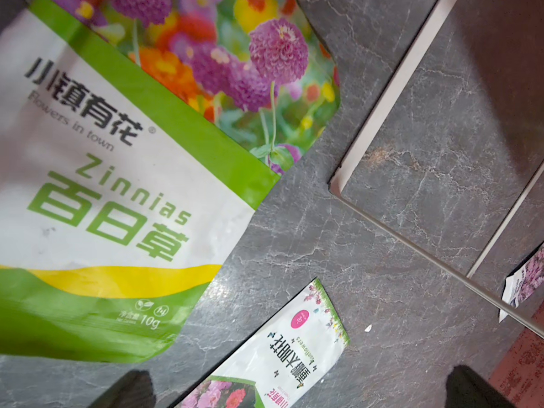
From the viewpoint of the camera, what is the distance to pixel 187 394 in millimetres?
207

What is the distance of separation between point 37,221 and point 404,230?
0.24 meters

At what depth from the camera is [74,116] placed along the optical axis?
0.11 metres

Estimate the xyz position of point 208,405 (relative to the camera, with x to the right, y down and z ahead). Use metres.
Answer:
(-0.043, 0.130, 0.215)

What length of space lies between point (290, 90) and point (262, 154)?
31mm

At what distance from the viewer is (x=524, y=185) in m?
0.34

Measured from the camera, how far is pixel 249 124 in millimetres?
141

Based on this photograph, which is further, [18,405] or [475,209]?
[475,209]

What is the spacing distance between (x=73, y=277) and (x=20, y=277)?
0.02 m

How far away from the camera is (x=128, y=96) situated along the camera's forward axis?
11.4 cm

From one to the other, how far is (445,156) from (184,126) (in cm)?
20.9

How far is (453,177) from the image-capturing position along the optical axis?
0.26m

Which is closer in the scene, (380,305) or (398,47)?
(398,47)

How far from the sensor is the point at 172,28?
115 mm

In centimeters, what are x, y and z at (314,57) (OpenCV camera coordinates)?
(2.0, -6.4, 14.2)

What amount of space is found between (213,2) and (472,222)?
12.46 inches

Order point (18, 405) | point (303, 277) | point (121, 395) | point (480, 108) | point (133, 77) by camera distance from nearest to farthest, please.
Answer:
point (121, 395), point (133, 77), point (18, 405), point (303, 277), point (480, 108)

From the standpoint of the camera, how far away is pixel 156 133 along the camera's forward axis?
0.12 meters

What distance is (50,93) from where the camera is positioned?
0.346ft

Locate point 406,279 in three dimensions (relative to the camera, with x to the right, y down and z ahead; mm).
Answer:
(131, 69, 288)

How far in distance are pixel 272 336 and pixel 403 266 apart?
0.446 feet

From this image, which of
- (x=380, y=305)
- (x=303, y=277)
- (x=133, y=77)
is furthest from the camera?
(x=380, y=305)

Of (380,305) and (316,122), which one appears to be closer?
(316,122)
